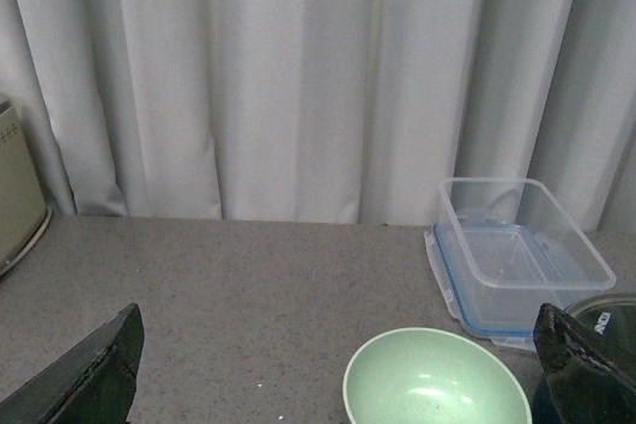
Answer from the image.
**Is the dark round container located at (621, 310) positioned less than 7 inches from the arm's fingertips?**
No.

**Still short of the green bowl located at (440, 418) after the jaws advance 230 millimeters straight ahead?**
No.

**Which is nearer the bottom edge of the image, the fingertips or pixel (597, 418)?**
Pixel (597, 418).

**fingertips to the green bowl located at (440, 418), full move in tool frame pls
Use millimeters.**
Right 117 millimeters; down 280 millimeters; forward 180 millimeters.

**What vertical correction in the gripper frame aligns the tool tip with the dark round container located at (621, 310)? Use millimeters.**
Down 192 millimeters.

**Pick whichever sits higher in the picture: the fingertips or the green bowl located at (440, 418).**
The fingertips.

